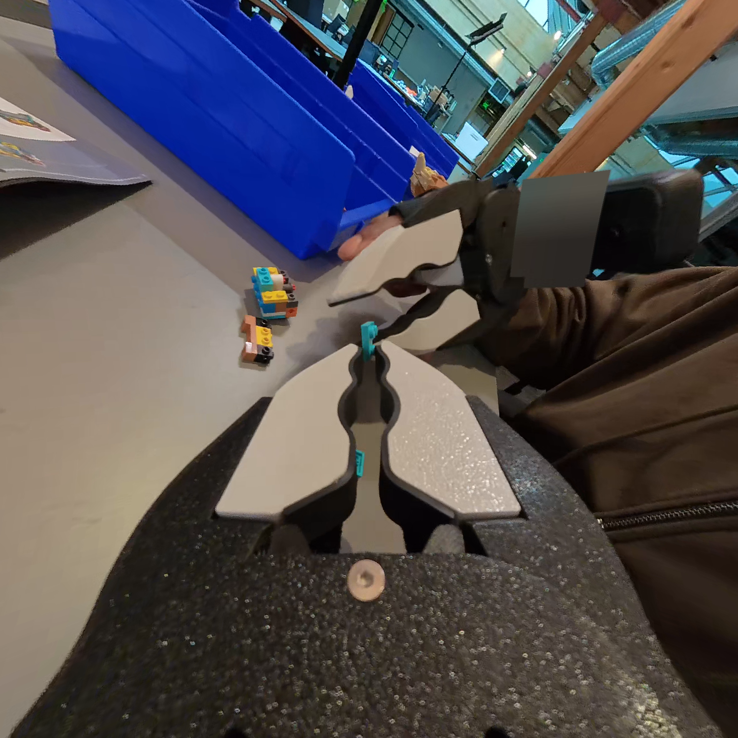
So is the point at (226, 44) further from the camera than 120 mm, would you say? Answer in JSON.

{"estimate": true}

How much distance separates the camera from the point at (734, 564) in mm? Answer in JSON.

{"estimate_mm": 165}

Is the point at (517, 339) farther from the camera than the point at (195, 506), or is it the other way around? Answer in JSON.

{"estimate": "point at (517, 339)"}

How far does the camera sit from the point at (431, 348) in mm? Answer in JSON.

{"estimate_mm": 191}

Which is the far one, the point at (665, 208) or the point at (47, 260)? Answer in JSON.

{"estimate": "point at (47, 260)"}

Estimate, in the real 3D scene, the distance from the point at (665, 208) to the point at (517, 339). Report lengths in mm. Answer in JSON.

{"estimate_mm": 235}

